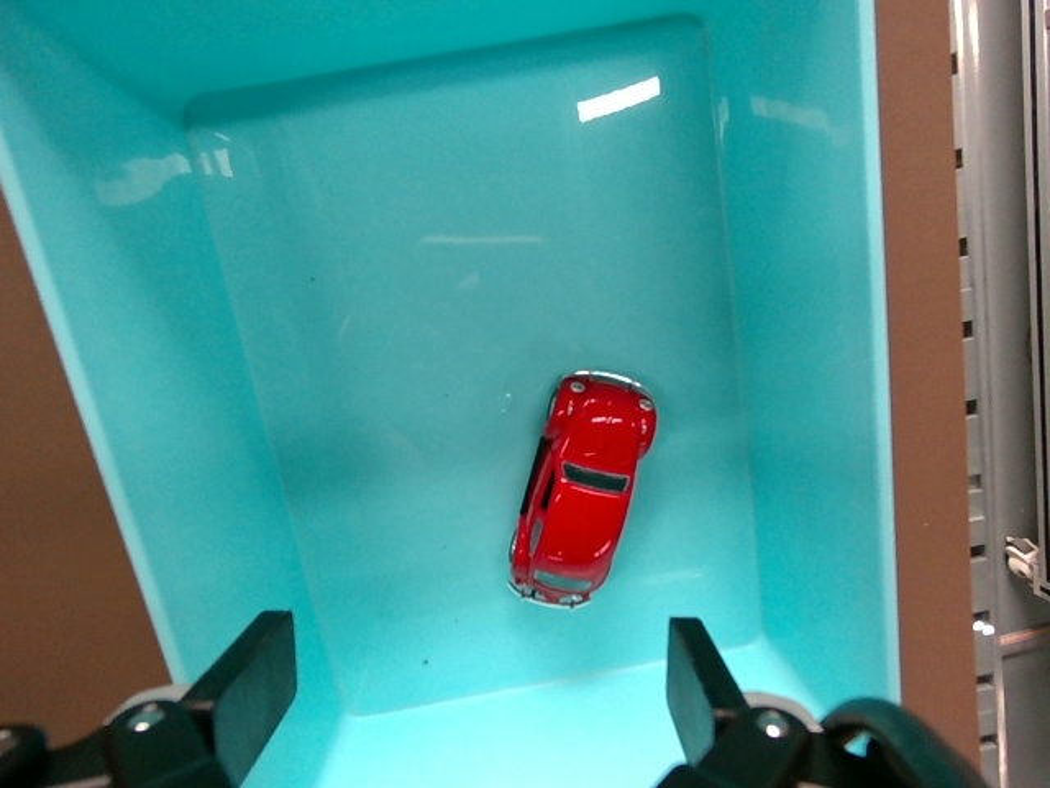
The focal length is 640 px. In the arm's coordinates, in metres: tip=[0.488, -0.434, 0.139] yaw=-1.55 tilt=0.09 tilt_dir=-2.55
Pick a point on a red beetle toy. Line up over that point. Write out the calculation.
Red beetle toy: pixel (599, 430)
Going straight down, the gripper lands at: (488, 468)
Offset right in the image: about 0.048 m
Offset up in the image: about 0.023 m
Image right, in the arm's axes = (cos(yaw), sin(yaw)) = (cos(-1.55), sin(-1.55)) = (0.021, -1.000)
Image up, in the arm's axes = (-sin(yaw), cos(yaw)) = (1.000, 0.021)
Move = offset right * image right + offset up * image up = 0.048 * (0.021, -1.000) + 0.023 * (1.000, 0.021) = (0.024, -0.048) m
Target = tip + move = (0.488, -0.434) + (0.024, -0.048) = (0.512, -0.482) m
Length of the move = sqrt(0.024^2 + (-0.048)^2) = 0.054 m
Already lined up (within 0.02 m)? 0.054 >= 0.02, so no
